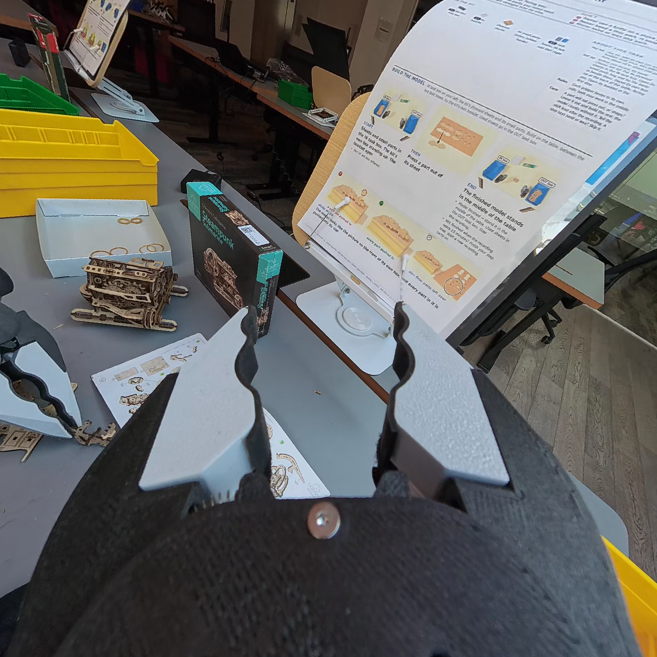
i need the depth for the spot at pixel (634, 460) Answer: 64.4 inches
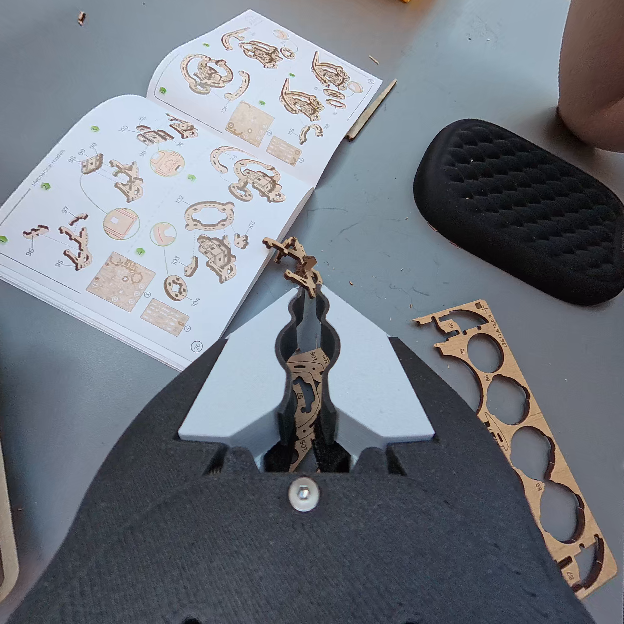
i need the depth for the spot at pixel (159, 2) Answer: 8.9 inches
